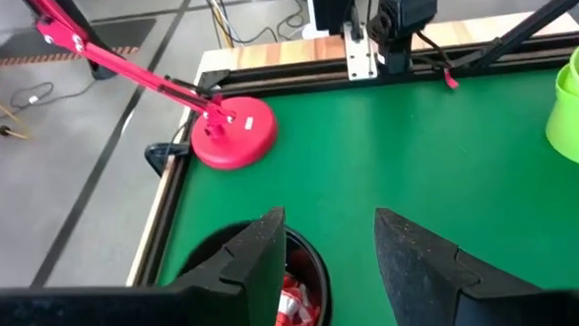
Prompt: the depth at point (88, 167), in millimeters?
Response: 1865 millimeters.

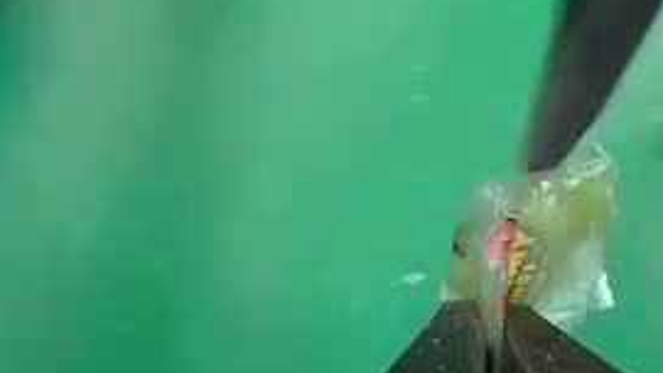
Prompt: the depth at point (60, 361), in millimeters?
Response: 299 millimeters.

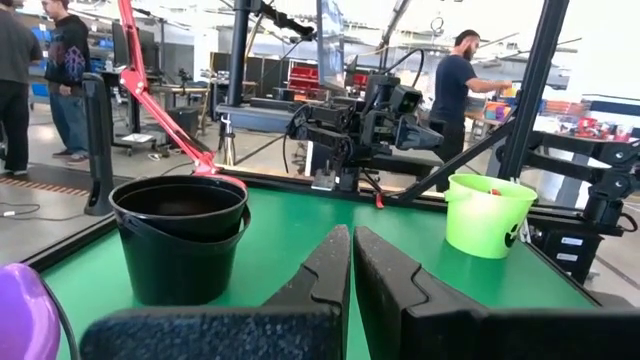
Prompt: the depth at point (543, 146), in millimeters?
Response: 886 millimeters.

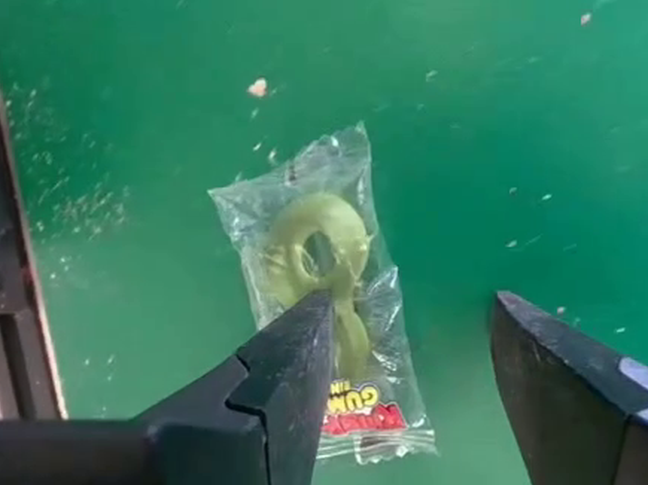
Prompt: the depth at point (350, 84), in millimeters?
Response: 106 millimeters.

